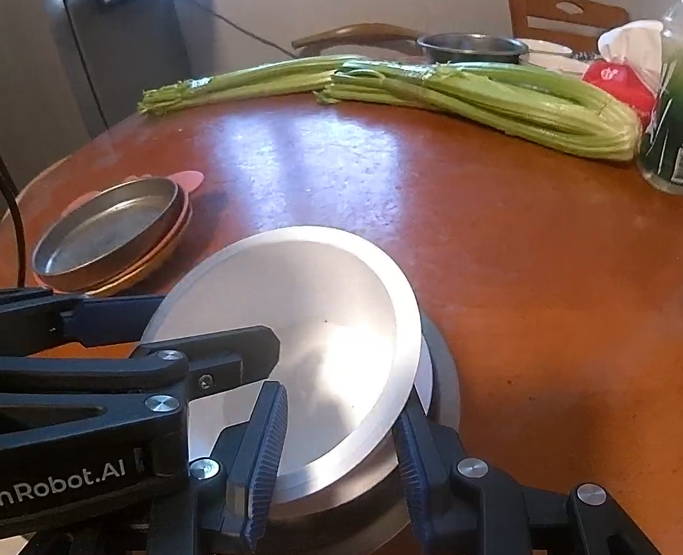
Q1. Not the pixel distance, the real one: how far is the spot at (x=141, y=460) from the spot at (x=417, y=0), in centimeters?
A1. ~147.1 centimeters.

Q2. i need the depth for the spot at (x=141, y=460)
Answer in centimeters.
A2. ~6.3 centimeters.

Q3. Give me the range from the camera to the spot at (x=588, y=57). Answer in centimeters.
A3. ~49.7 centimeters.

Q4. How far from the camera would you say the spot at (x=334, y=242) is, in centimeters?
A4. ~15.2 centimeters.

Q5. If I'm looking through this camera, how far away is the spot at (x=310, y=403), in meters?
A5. ~0.157 meters.

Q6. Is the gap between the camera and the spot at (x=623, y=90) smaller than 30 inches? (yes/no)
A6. Yes.

